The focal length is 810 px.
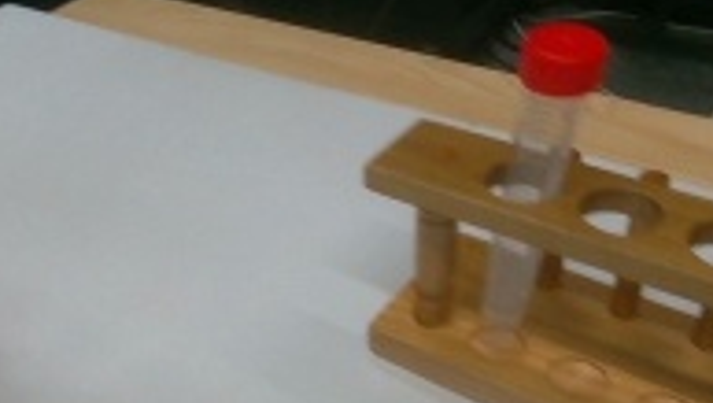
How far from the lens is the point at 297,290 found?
1.108 ft

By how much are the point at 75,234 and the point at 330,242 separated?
0.408 ft

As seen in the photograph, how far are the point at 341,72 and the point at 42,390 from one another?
31.1 cm

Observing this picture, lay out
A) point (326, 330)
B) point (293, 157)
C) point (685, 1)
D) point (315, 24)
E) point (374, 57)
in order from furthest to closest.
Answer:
point (685, 1), point (315, 24), point (374, 57), point (293, 157), point (326, 330)

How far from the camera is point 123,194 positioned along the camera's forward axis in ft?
1.325

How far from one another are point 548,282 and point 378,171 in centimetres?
9.3

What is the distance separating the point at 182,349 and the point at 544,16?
1.888 metres

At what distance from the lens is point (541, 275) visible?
1.005 feet

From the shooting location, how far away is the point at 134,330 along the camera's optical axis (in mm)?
321

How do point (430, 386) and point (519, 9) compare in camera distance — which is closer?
point (430, 386)

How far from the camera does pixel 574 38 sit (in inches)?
8.43

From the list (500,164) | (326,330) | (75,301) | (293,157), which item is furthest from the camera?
(293,157)

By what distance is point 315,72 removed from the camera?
543 mm

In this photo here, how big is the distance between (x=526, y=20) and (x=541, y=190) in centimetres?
188.4

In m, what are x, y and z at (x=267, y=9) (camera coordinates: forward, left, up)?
(1.711, 0.188, 0.395)

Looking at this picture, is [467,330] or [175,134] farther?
[175,134]

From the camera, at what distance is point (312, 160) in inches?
16.53

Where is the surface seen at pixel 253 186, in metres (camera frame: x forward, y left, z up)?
(0.404, 0.053, 0.007)

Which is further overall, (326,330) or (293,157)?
(293,157)

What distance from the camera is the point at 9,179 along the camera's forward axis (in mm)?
421

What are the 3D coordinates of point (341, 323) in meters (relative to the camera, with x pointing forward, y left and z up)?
(0.320, 0.006, -0.049)

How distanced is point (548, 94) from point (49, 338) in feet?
0.726

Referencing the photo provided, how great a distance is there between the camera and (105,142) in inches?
17.55
